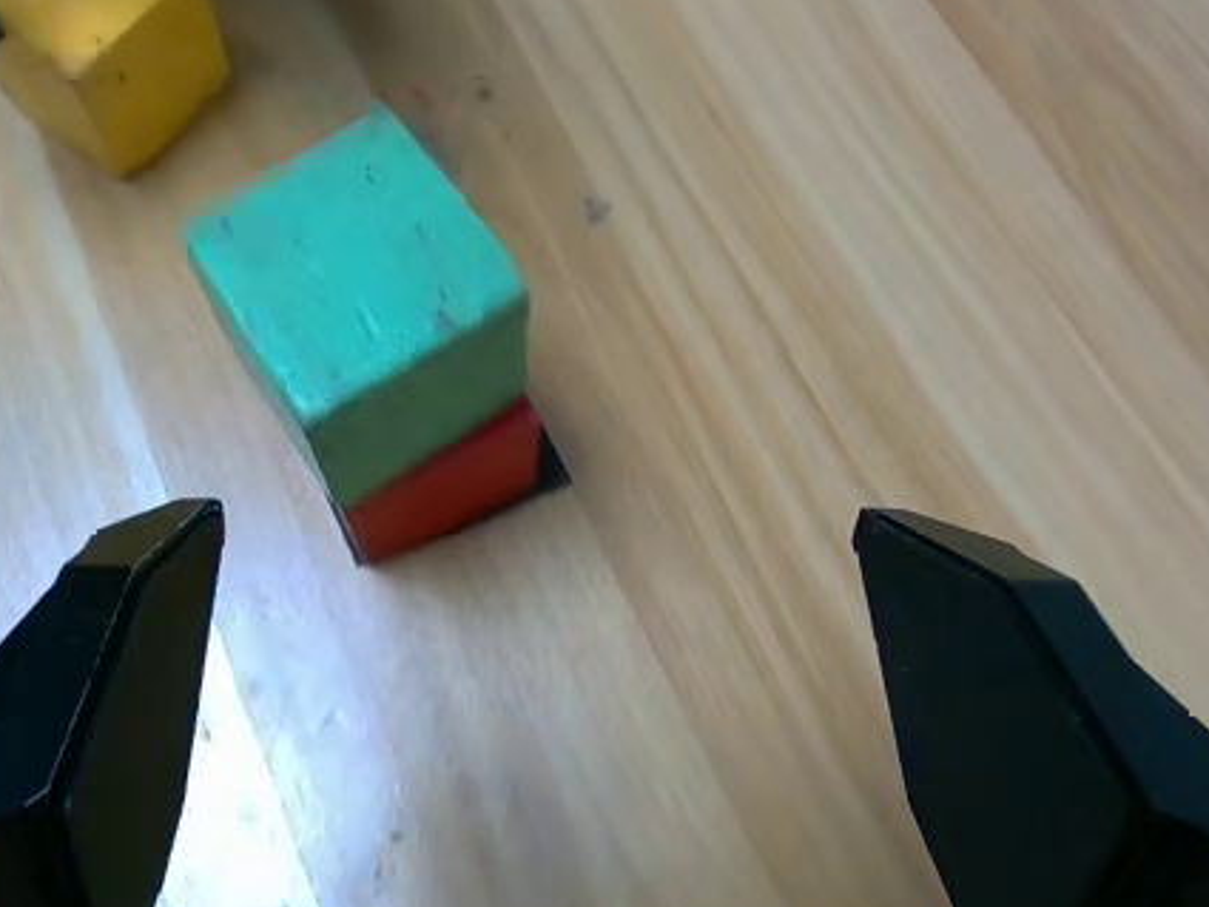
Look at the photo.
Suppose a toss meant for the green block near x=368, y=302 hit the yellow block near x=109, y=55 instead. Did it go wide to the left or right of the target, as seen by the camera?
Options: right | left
left
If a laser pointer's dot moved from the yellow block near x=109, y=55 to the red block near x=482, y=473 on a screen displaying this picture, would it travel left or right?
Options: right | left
right
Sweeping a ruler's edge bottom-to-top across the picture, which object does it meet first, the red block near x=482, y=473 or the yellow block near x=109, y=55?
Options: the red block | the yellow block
the red block
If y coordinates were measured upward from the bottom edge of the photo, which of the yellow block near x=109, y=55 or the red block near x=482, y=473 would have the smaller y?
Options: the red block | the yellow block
the red block
